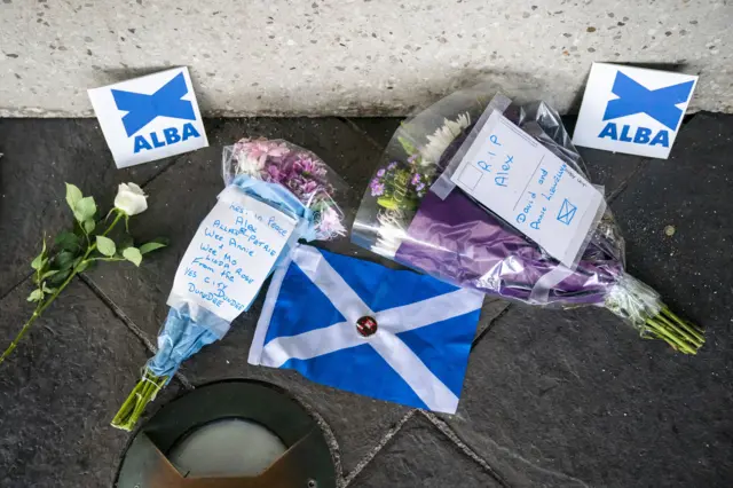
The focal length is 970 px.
Is the gap between the camera and the blue and white flag at [368, 328] smaller than 60 centimeters? -> No
What's the distance to the blue paper wrapping at [206, 322] from the camera position? Use centimeters. -> 132 centimeters
Depth to the surface at [406, 100], please. Use centimeters. -> 140 centimeters
Could you work out the distance between the blue paper wrapping at [206, 322] and the handwritten note at [529, 188]? Use centimeters. -> 47 centimeters
